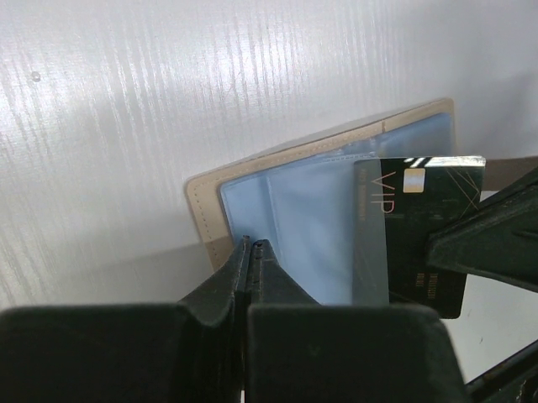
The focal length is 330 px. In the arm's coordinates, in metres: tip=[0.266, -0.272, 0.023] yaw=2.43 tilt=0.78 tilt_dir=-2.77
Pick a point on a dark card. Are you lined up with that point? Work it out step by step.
Dark card: at (419, 195)
Going straight down, the gripper lands at: (250, 241)
Error right in the picture ≈ 0.074 m
Error up in the picture ≈ 0.021 m
Picture right, in the arm's axes = (cos(yaw), sin(yaw)) = (cos(2.43), sin(2.43)) = (-0.757, 0.653)
Picture up, in the arm's axes = (-sin(yaw), cos(yaw)) = (-0.653, -0.757)
Move = error right × picture right + error up × picture up = 0.074 × (-0.757, 0.653) + 0.021 × (-0.653, -0.757) = (-0.070, 0.032) m
New position = tip + move = (0.266, -0.272) + (-0.070, 0.032) = (0.196, -0.240) m
Distance to move = √((-0.070)² + 0.032²) = 0.077 m
Lined up (within 0.02 m)? 0.077 ≥ 0.02, so no
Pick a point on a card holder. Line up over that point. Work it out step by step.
Card holder: at (294, 205)
Going straight down, the gripper lands at: (250, 241)
Error right in the picture ≈ 0.023 m
Error up in the picture ≈ 0.017 m
Picture right, in the arm's axes = (cos(yaw), sin(yaw)) = (cos(2.43), sin(2.43)) = (-0.757, 0.653)
Picture up, in the arm's axes = (-sin(yaw), cos(yaw)) = (-0.653, -0.757)
Move = error right × picture right + error up × picture up = 0.023 × (-0.757, 0.653) + 0.017 × (-0.653, -0.757) = (-0.029, 0.002) m
New position = tip + move = (0.266, -0.272) + (-0.029, 0.002) = (0.237, -0.270) m
Distance to move = √((-0.029)² + 0.002²) = 0.029 m
Lined up to begin with (within 0.02 m)? 0.029 ≥ 0.02, so no
